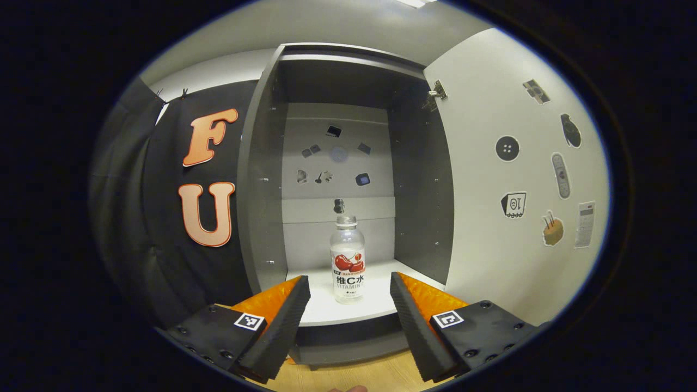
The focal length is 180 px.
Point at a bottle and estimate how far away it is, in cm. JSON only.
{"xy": [347, 243], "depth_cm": 30.0}
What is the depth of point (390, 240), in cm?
55.9
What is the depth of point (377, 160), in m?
0.571
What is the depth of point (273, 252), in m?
0.313
